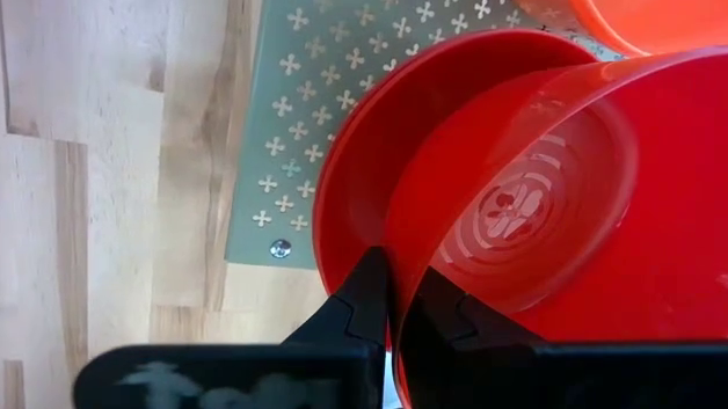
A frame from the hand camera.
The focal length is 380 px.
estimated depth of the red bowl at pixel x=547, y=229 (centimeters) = 14.0
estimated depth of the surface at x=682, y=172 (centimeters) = 12.2
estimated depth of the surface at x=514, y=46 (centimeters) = 11.6
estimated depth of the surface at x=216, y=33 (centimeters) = 24.9
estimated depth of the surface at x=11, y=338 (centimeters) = 28.5
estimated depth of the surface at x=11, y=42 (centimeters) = 22.0
